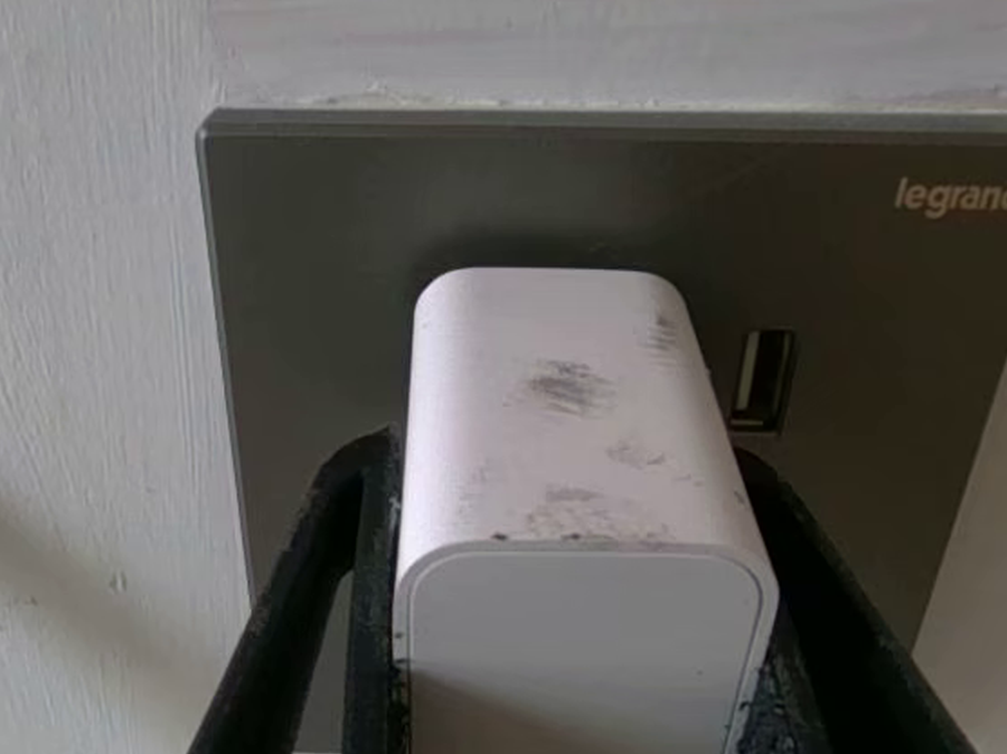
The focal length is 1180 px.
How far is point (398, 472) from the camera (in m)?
0.120
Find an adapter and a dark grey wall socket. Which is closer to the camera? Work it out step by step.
Adapter: at (581, 581), depth ~ 9.4 cm
Dark grey wall socket: at (628, 210), depth ~ 12.2 cm
Compare the depths: 9.4 < 12.2
Closer: adapter
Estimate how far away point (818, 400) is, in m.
0.134
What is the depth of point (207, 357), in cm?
14.4
